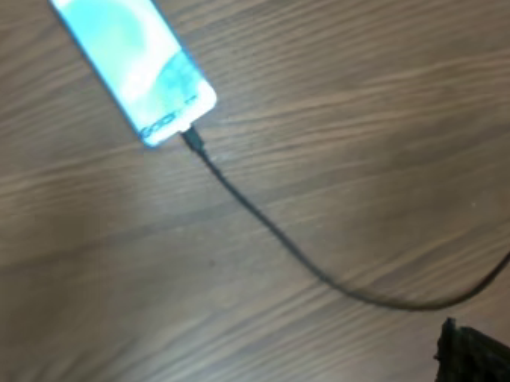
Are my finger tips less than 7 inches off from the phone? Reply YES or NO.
NO
